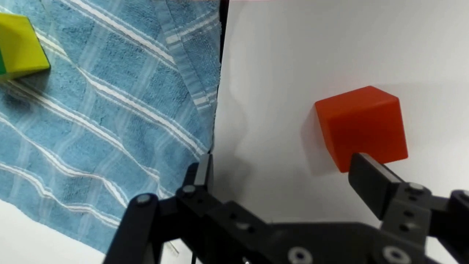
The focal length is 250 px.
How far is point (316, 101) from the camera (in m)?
0.230
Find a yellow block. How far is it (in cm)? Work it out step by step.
Pixel: (23, 56)
Edge pixels: (24, 16), (24, 74)
Apparent size = 74 - 16 = 58 px
True size ≈ 5.5 cm
Distance from the camera = focal length · true size / apparent size = 250 · 5.5 / 58 = 23.7 cm
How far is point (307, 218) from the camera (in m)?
0.273
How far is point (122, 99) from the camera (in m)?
0.242
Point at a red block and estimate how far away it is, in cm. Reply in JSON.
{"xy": [359, 114], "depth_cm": 17.9}
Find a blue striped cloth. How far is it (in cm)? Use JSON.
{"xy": [106, 118], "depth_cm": 25.9}
